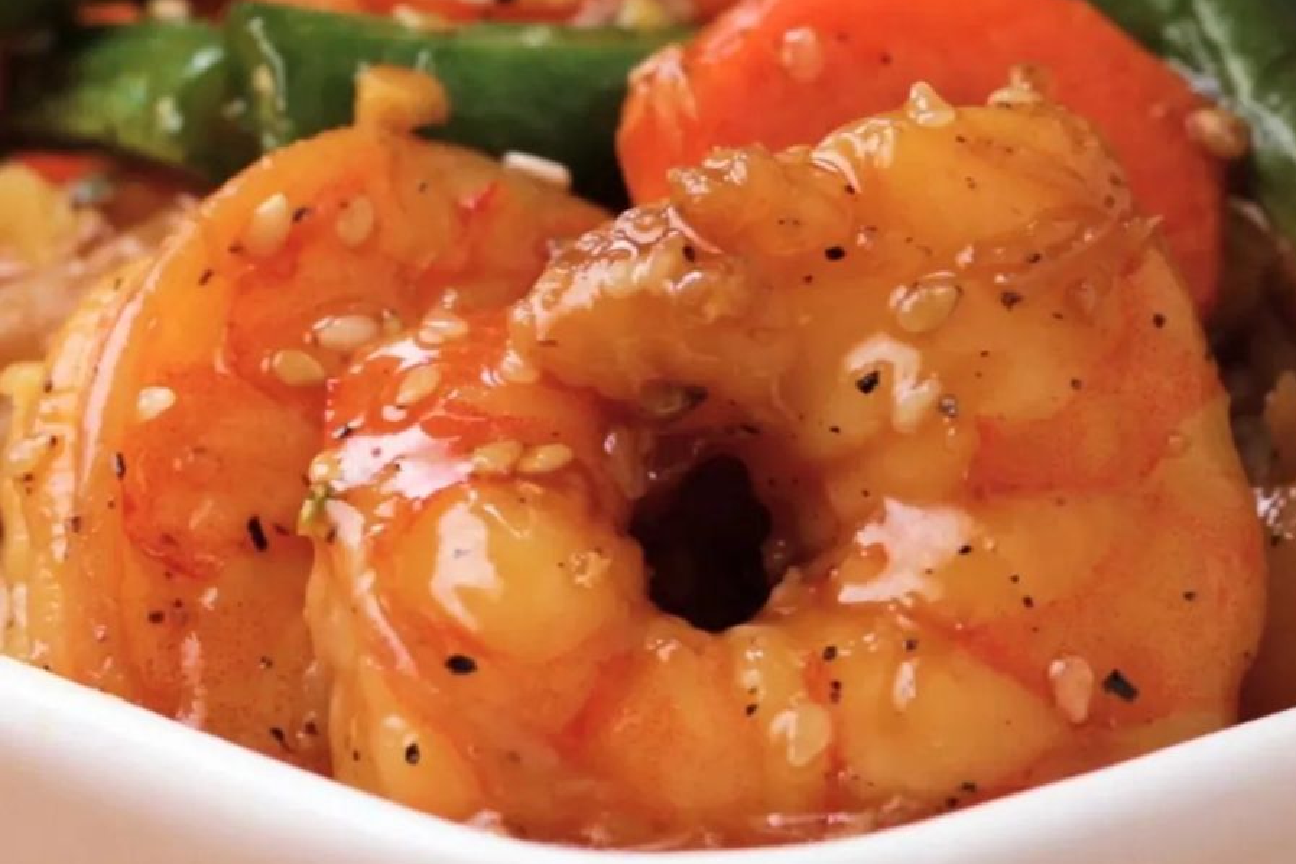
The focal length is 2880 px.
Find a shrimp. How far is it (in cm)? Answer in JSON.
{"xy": [792, 504], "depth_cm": 14.0}
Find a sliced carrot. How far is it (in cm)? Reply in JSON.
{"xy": [934, 45], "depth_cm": 16.4}
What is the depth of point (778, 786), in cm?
13.1
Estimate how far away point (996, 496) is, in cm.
13.4
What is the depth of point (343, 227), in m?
0.147
